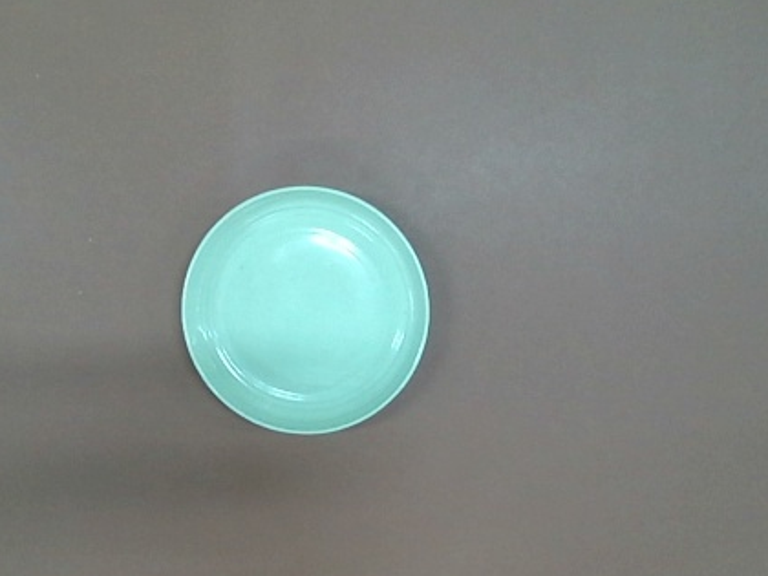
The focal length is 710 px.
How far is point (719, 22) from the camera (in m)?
0.537
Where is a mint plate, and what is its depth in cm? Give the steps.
Pixel: (304, 309)
Edges: (181, 310), (430, 310)
Size in the image = 430 - 181 = 249 px
Real size ~ 19.9 cm
Distance from the camera = focal length * real size / size in the image = 710 * 19.9 / 249 = 56.7 cm
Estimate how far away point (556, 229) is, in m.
0.571
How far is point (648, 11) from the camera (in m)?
0.537
